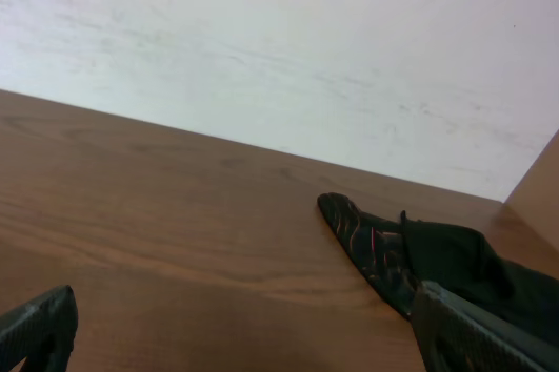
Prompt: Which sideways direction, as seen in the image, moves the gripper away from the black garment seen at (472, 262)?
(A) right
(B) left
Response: (B)

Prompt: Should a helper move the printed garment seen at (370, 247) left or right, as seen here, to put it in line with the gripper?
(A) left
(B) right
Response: (A)

